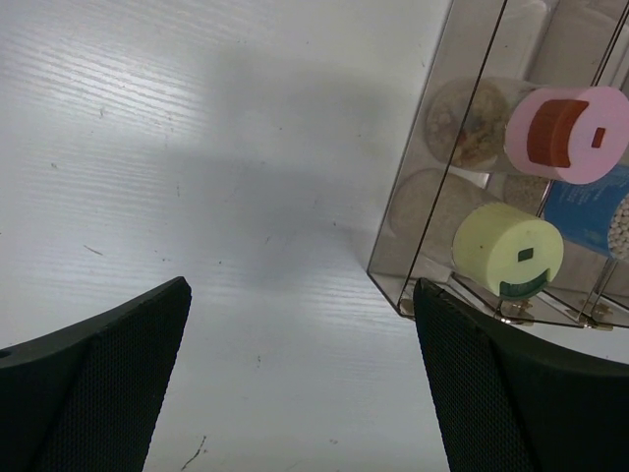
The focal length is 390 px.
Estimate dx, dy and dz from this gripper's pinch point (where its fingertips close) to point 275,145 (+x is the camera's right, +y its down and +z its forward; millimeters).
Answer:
(-20, -80, 108)

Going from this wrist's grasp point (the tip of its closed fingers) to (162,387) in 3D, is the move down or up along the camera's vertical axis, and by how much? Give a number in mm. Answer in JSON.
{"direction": "down", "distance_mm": 31}

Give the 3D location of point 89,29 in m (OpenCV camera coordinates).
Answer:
(-0.125, -0.117, 0.212)

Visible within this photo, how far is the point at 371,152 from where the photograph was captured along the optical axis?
0.27 metres

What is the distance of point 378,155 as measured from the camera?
277 millimetres

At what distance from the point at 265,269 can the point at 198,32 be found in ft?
0.52

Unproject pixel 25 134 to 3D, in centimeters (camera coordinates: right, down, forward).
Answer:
(-16.8, -6.1, 22.1)

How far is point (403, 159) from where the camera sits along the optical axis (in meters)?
0.28

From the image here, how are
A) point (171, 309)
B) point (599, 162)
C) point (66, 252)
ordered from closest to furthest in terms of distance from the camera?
point (171, 309) < point (599, 162) < point (66, 252)

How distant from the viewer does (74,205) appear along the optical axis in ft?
0.79

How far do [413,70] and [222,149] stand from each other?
0.14 m

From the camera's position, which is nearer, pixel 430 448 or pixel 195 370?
pixel 195 370

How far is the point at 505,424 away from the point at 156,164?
233 mm

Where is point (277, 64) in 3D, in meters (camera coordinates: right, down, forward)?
(-0.023, -0.110, 0.241)

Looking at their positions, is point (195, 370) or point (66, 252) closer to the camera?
point (66, 252)

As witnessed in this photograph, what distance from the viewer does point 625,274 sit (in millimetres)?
377

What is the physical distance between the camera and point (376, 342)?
1.088 ft

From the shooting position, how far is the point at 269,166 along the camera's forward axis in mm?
261

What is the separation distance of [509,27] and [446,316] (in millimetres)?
253

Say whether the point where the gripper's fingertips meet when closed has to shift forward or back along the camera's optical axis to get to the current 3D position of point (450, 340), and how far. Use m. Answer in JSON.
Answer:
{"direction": "back", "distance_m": 0.044}

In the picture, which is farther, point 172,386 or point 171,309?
point 172,386

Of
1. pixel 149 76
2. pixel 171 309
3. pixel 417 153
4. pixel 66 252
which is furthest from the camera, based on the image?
pixel 417 153

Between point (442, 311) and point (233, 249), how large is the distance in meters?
0.19

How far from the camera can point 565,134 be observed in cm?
18.0

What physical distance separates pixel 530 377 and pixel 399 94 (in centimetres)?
23.5

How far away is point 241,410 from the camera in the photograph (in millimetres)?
322

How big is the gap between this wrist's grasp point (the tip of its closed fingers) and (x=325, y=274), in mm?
150
